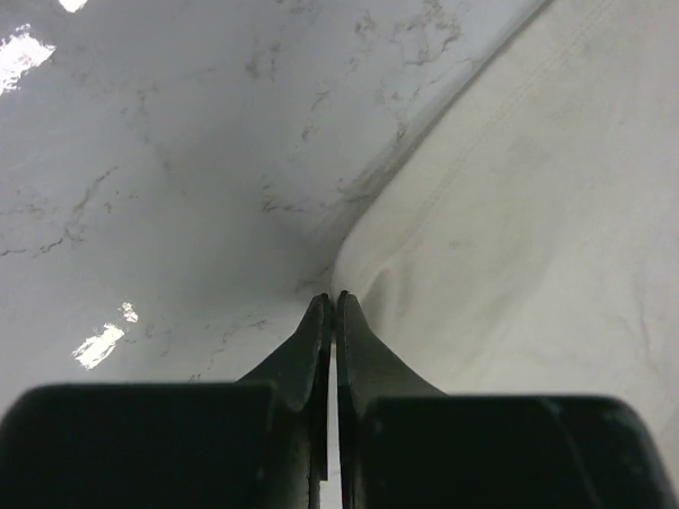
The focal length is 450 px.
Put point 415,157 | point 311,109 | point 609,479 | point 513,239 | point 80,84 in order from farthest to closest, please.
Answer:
1. point 513,239
2. point 415,157
3. point 311,109
4. point 80,84
5. point 609,479

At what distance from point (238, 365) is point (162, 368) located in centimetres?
2.5

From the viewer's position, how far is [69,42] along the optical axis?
101mm

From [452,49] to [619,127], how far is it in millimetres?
94

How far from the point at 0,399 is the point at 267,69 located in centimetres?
12.0

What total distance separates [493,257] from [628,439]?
0.16 meters

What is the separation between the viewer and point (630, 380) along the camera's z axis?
274 millimetres

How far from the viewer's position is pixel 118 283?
0.415 ft

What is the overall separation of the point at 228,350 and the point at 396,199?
7.7 centimetres

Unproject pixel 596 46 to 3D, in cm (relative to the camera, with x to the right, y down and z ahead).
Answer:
(9.6, -7.7, 16.3)

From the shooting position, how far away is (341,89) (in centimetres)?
13.1

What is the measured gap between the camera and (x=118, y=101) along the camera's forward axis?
109 mm

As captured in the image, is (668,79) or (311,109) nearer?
(311,109)

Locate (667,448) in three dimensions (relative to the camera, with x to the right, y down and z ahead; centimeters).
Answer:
(25.3, 15.0, 34.0)

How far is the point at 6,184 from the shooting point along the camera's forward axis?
10.6cm

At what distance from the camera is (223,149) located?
0.407 feet

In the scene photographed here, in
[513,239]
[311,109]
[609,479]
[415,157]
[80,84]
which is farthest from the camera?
[513,239]

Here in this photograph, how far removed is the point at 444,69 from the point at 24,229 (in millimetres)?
129

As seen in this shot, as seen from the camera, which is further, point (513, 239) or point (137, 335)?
point (513, 239)

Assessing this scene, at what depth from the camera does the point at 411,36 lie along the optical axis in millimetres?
133

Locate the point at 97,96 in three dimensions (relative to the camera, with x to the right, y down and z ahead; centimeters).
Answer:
(-5.9, -3.9, 10.7)

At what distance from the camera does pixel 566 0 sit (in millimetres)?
150

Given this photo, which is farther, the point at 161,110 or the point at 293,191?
the point at 293,191
